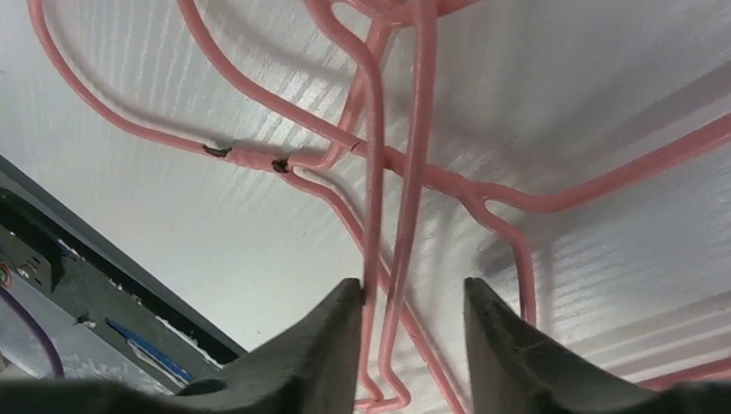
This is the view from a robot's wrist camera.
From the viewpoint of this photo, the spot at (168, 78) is 16 cm away.
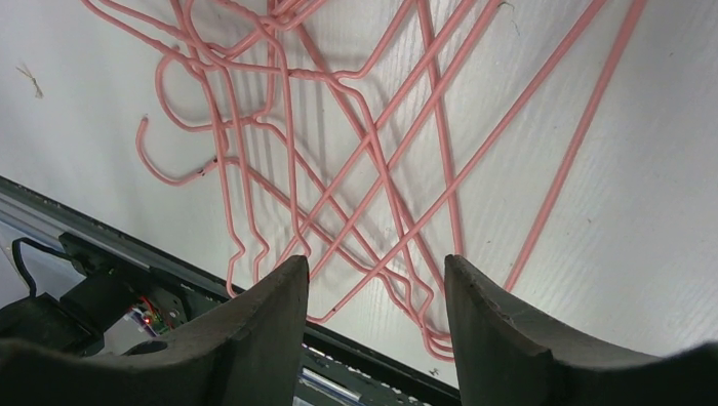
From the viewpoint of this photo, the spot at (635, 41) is 18 cm away.
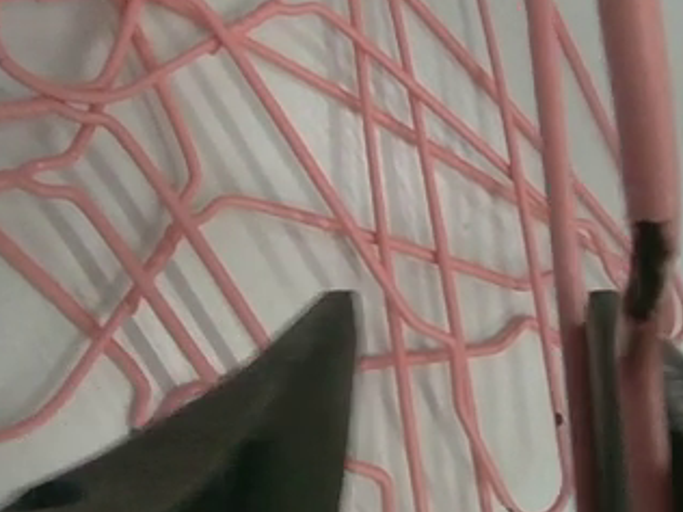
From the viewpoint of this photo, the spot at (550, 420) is 38 cm away.
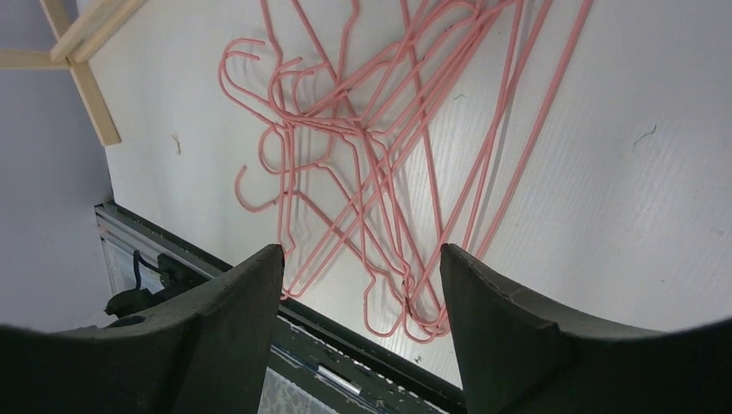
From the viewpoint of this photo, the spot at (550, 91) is 28 cm away.
